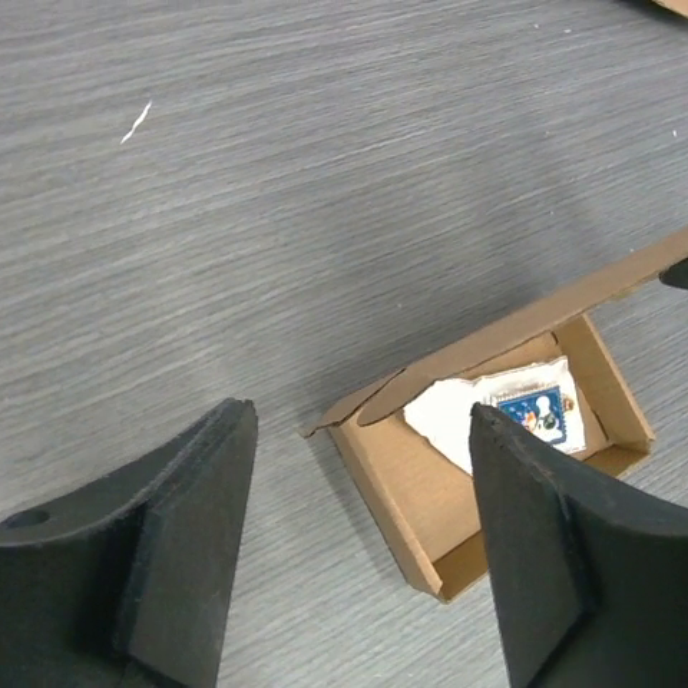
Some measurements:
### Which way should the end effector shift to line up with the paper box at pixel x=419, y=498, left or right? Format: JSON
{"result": "right"}

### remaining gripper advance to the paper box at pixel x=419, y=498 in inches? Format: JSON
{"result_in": 1.1}

